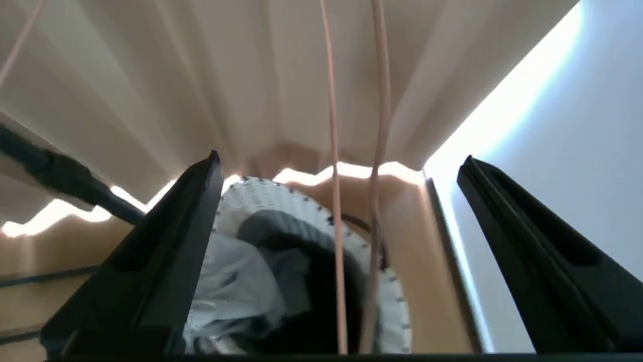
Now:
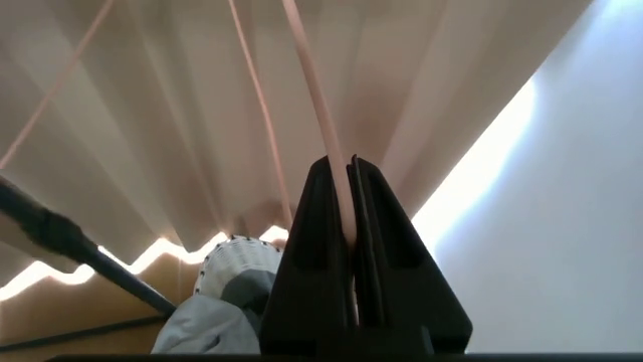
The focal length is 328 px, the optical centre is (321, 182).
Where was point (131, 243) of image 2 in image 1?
[145, 183]
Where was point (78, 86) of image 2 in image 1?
[70, 14]
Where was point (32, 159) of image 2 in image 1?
[35, 97]
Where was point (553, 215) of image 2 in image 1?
[582, 158]
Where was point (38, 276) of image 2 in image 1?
[62, 213]
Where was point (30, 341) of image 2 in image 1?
[62, 272]
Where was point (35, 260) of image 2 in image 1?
[54, 199]
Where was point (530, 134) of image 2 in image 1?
[570, 68]
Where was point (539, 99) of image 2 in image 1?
[586, 26]
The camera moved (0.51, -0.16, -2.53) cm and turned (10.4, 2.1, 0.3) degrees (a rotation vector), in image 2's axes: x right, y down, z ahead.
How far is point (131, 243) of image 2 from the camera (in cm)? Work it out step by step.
Match in image 1: (145, 183)
Lens distortion: small
With the camera's turn undone = (145, 183) rotated by (-10.4, -2.1, -0.3) degrees = (126, 245)
Shift in x = 126 - 131 = -5 px, too small to triangulate
Depth ≈ 95.4 cm
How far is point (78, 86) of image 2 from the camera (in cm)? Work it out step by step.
Match in image 1: (70, 14)
Lens distortion: small
With the camera's turn undone = (70, 14) rotated by (-10.4, -2.1, -0.3) degrees = (69, 81)
Shift in x = 69 - 78 = -9 px, too small to triangulate
Depth ≈ 48.8 cm
